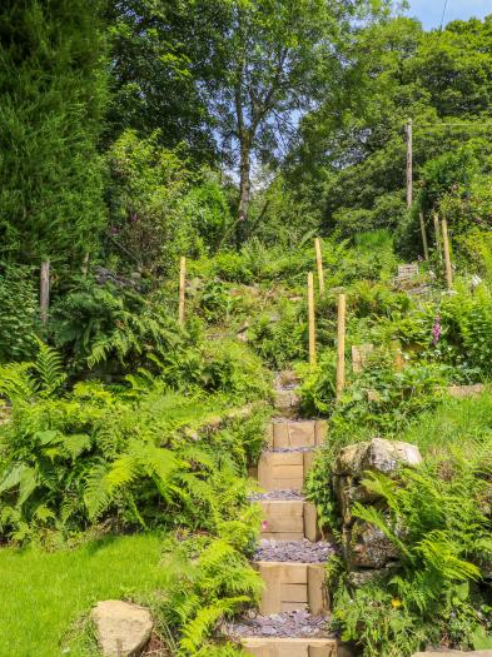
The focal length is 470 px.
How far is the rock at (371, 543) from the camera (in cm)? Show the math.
Edge pixels: (346, 548), (395, 548)
Actual size ~ 30.2 cm
Size in pixels = 395 - 346 = 49 px
Depth = focal length * actual size / size in pixels = 470 * 30.2 / 49 = 289.7 cm
